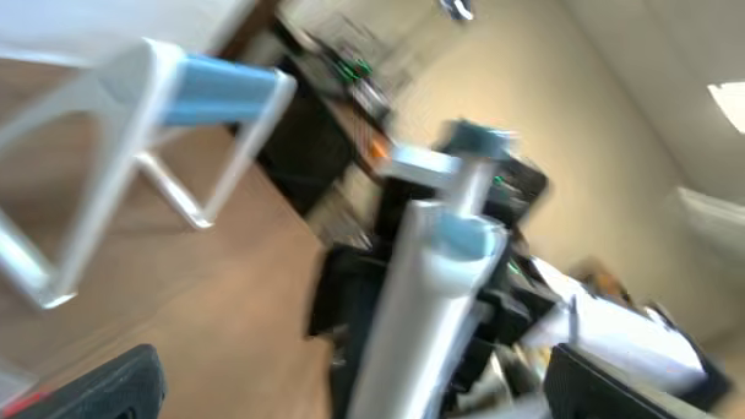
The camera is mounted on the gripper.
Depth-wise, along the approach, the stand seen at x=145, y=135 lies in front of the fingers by 25.9 centimeters.
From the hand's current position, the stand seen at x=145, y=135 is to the left.
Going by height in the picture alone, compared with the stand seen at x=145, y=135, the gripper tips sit lower.
